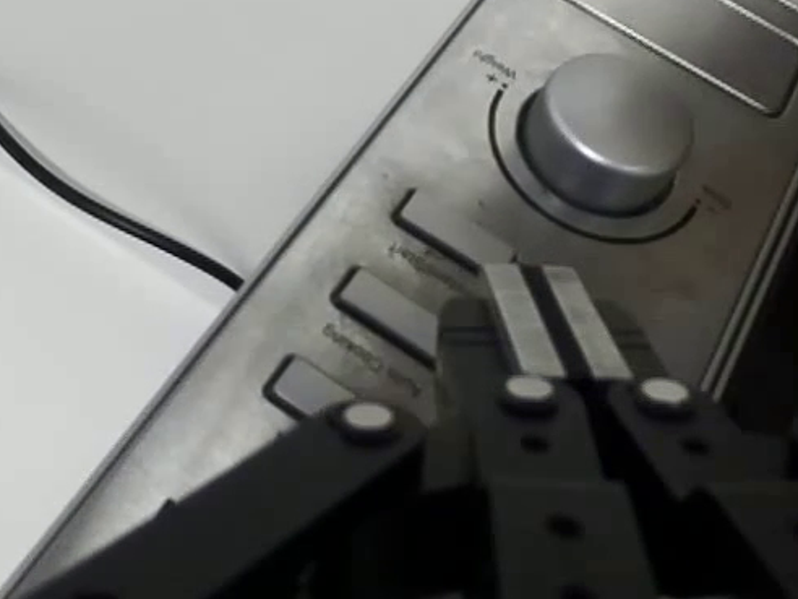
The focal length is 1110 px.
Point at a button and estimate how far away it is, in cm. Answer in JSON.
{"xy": [381, 309], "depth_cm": 19.4}
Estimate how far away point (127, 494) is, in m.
0.168
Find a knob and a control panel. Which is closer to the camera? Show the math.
Knob: at (609, 132), depth: about 21.2 cm
Control panel: at (211, 430), depth: about 17.6 cm
Comparison: 17.6 < 21.2
Closer to the camera: control panel
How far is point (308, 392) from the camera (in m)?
0.181
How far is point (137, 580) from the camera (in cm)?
9.8
